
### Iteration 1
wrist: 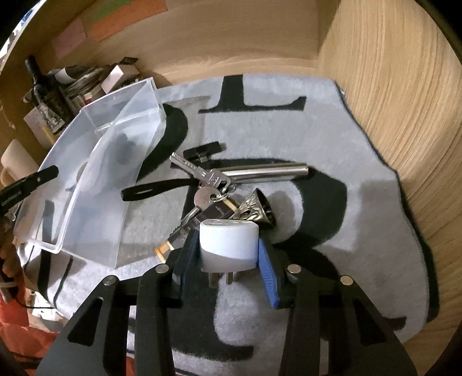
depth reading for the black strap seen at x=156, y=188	5.0 inches.
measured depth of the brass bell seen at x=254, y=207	5.1 inches.

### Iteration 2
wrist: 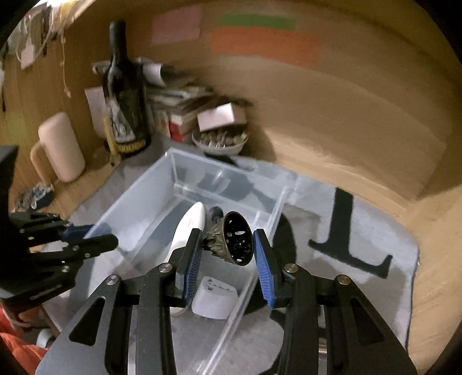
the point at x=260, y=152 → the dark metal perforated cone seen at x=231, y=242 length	11.6 inches.
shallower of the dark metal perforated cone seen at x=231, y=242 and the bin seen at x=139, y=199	The dark metal perforated cone.
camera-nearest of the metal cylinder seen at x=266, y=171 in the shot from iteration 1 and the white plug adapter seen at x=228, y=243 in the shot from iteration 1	The white plug adapter.
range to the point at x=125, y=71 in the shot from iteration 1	11.2 inches.
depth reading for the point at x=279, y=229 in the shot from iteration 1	5.5 inches.
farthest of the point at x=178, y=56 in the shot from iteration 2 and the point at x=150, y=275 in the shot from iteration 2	The point at x=178, y=56 in the shot from iteration 2.
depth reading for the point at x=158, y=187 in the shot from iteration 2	9.0 inches.
